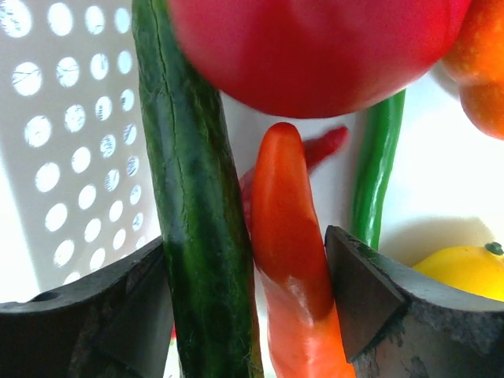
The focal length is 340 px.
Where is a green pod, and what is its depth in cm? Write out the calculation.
Position in the image: (377, 168)
Edge pixels: (356, 163), (391, 170)
Apparent size = sqrt((391 - 356)**2 + (170 - 163)**2) = 36 px
Actual size ~ 1.6 cm
Depth = focal length * actual size / apparent size = 340 * 1.6 / 36 = 15.1 cm
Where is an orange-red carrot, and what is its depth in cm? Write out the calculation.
Position in the image: (287, 221)
Edge pixels: (256, 264), (324, 248)
Apparent size = sqrt((324 - 256)**2 + (264 - 248)**2) = 70 px
Actual size ~ 2.4 cm
Depth = focal length * actual size / apparent size = 340 * 2.4 / 70 = 11.7 cm
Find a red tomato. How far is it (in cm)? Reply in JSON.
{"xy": [315, 47], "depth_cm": 7.7}
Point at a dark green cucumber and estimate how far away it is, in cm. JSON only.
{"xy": [197, 198], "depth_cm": 10.0}
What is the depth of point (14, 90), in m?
0.09
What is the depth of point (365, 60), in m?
0.08
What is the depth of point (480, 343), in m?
0.05
